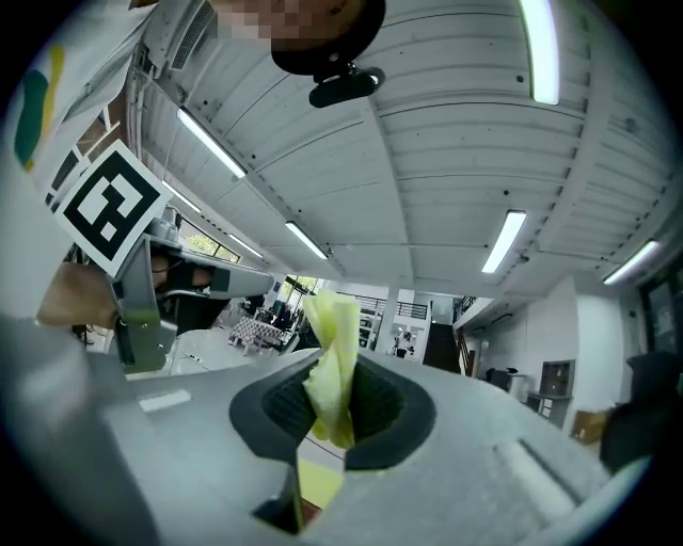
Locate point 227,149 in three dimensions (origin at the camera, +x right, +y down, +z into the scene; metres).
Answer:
(-1.563, -1.705, 1.710)

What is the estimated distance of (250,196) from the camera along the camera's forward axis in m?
2.639

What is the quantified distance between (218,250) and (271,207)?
13.432ft

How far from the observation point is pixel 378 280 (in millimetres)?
4077

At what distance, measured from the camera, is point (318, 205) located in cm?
246.7

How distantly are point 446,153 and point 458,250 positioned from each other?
5.452 ft

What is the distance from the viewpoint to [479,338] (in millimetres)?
4993

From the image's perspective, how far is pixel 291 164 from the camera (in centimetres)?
186.6

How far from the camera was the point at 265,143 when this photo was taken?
1.617m

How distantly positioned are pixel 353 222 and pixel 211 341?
12.099ft

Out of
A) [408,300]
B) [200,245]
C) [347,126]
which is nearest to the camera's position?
[347,126]

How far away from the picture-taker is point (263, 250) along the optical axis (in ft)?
15.712

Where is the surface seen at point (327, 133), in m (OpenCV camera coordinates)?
(-0.111, -1.410, 1.382)

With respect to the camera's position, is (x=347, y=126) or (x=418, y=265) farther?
(x=418, y=265)

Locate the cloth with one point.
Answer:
(333, 363)

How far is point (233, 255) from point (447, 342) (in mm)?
9089

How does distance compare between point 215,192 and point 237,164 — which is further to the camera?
point 215,192

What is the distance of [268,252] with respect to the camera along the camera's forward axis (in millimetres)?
4812
